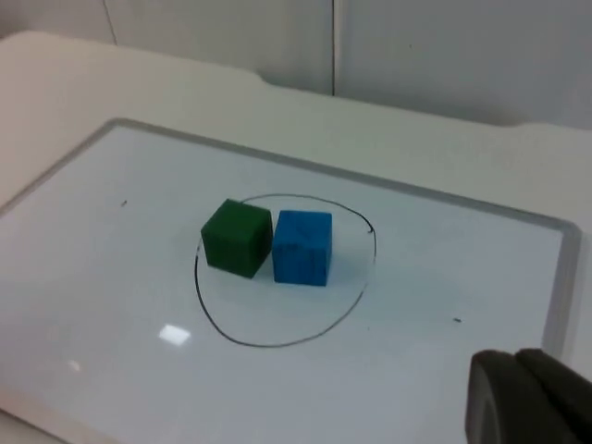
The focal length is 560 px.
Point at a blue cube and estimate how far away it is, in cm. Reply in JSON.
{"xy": [301, 247], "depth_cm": 49.1}
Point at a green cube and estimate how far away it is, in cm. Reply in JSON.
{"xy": [237, 235], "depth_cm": 50.7}
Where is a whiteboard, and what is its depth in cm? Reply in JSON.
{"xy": [440, 277], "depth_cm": 52.7}
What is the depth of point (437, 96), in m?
0.786
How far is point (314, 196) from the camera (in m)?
0.627
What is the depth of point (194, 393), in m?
0.447
